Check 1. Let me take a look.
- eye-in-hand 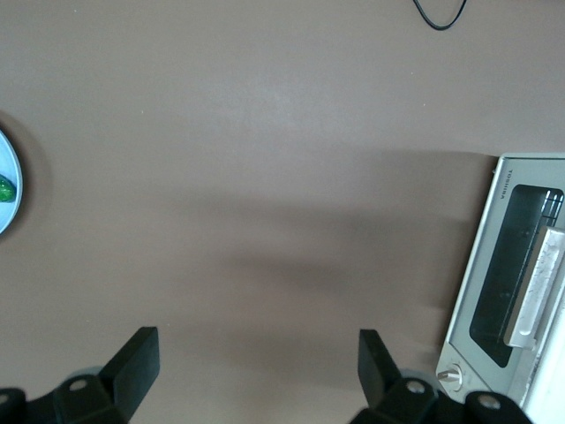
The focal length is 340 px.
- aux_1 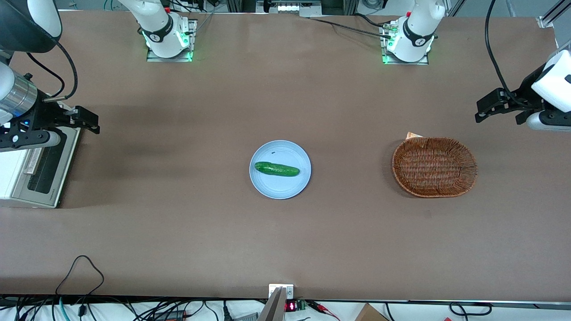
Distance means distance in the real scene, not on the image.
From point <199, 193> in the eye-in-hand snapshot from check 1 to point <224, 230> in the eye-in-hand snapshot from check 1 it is 0.068 meters.
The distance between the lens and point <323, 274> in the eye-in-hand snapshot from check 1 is 0.546 meters.
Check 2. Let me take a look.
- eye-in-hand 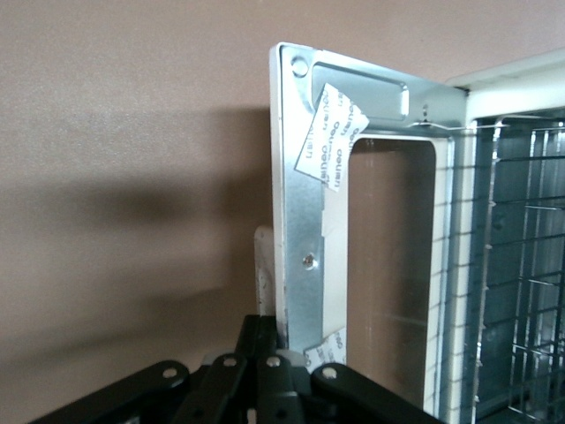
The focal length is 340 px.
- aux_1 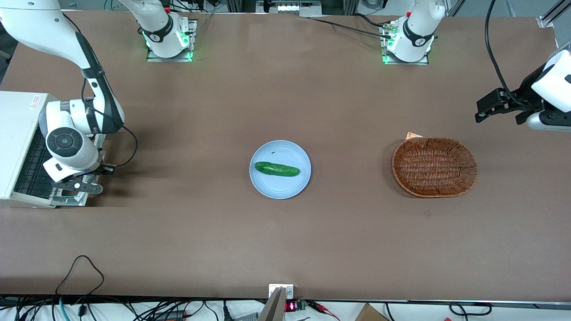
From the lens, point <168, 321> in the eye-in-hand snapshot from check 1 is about 0.558 meters away.
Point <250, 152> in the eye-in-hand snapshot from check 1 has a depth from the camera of 0.513 meters.
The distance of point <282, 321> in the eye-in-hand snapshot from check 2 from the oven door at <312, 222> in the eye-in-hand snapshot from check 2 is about 0.041 meters.
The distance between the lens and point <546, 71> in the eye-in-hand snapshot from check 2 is 0.172 meters.
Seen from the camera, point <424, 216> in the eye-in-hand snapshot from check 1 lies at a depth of 0.530 meters.
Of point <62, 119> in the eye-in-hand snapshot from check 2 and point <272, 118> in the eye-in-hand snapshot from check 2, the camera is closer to point <272, 118> in the eye-in-hand snapshot from check 2.
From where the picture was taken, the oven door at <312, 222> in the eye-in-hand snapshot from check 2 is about 0.136 meters away.
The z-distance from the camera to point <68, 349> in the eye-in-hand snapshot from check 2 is 0.191 meters.
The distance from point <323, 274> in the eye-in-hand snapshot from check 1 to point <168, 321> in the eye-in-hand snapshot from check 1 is 0.267 meters.
